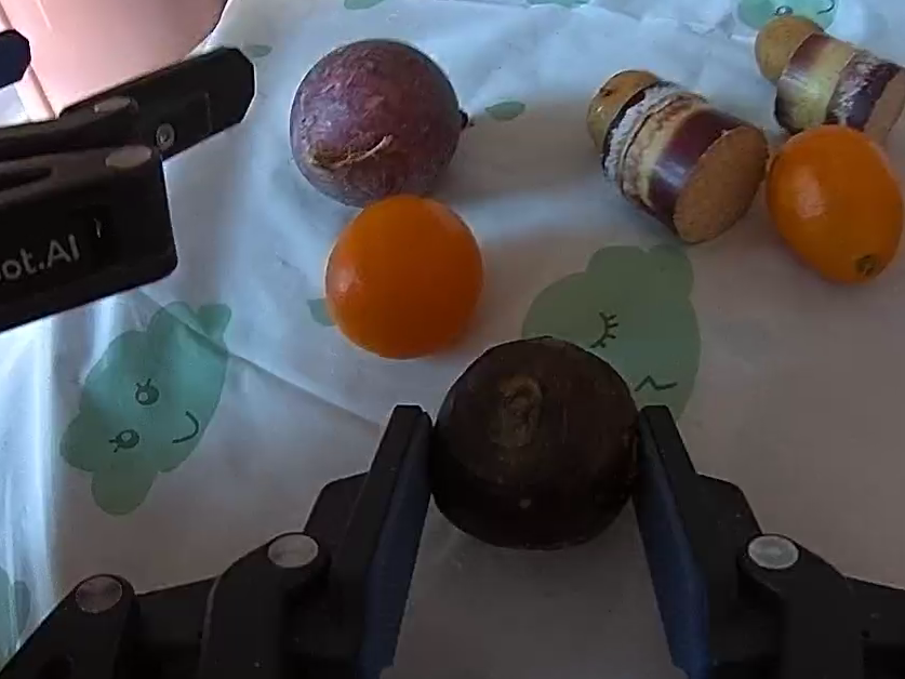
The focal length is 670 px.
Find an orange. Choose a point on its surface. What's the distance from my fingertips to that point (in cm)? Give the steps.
Where the fingertips would meet: at (531, 437), depth: about 12.9 cm
Orange: at (407, 263), depth: about 14.3 cm
Forward = object depth - fingertip depth = 14.3 - 12.9 = 1.4 cm
Right of the fingertips: about -2.7 cm
Down from the fingertips: about -3.5 cm
Straight-line distance = sqrt(forward^2 + right^2 + down^2) = sqrt(1.4^2 + (-2.7)^2 + (-3.5)^2) = 4.6 cm
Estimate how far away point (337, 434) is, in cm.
14.6
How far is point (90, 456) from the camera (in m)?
0.14
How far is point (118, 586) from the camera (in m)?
0.06
